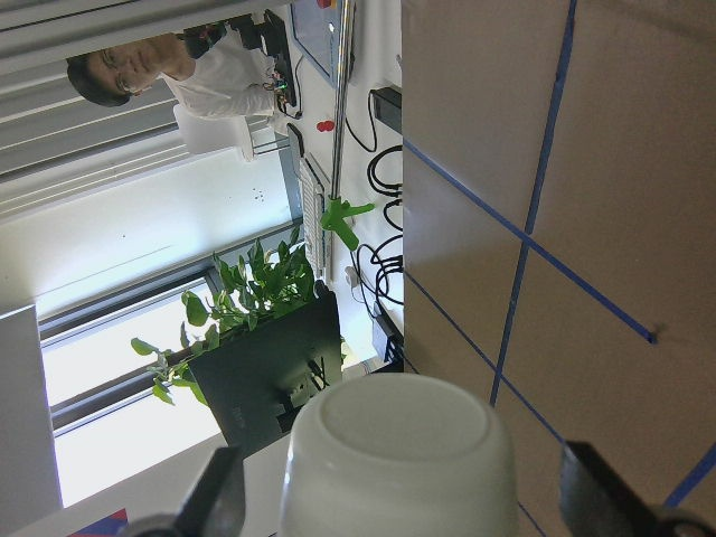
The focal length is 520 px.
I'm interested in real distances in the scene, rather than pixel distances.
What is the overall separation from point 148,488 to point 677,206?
8.740ft

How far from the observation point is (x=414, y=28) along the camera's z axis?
1.870ft

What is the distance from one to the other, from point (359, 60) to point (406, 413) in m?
0.810

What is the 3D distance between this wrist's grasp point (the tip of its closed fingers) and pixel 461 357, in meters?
0.651

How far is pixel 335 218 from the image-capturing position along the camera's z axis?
3.348ft

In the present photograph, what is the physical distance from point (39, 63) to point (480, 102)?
39.1cm

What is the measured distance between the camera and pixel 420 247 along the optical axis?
2.527 feet

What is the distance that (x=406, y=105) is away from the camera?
649 mm

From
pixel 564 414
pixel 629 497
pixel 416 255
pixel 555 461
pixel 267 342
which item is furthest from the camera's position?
pixel 267 342

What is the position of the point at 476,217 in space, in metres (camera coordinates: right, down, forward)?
(0.135, -0.060, 0.609)

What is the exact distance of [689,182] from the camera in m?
0.356

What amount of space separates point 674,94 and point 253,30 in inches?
39.14

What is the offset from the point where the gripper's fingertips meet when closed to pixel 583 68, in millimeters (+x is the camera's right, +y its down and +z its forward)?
(159, -210, 237)

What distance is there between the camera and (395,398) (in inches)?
6.41

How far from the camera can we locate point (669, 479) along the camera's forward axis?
49.0 centimetres

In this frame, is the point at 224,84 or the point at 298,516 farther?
the point at 224,84

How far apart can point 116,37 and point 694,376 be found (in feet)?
1.794

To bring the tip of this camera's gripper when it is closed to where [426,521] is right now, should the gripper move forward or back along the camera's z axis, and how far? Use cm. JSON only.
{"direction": "back", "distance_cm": 3.2}

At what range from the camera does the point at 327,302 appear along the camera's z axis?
1.070 metres

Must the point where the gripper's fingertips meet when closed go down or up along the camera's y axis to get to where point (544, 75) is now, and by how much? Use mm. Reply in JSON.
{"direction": "up", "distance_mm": 219}

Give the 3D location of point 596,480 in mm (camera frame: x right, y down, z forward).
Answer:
(56, 50, 123)

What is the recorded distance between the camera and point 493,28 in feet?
1.525

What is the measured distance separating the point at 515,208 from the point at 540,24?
18.2 cm

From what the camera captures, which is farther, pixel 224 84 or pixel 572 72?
pixel 224 84

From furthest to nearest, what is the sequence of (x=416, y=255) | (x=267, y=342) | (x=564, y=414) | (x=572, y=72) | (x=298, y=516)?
(x=267, y=342)
(x=416, y=255)
(x=564, y=414)
(x=572, y=72)
(x=298, y=516)

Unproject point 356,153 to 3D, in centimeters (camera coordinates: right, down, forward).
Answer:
(-0.8, -22.6, 102.6)

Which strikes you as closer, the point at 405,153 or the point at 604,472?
the point at 604,472
